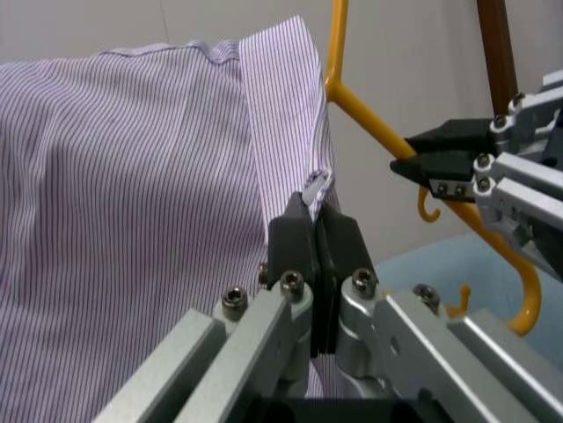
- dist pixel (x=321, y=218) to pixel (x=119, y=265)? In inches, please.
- Around 5.4 in.
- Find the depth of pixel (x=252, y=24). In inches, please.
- Around 24.1 in.
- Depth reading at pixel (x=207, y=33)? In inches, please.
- Around 23.3 in.
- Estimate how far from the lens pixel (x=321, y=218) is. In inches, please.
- Around 5.3 in.
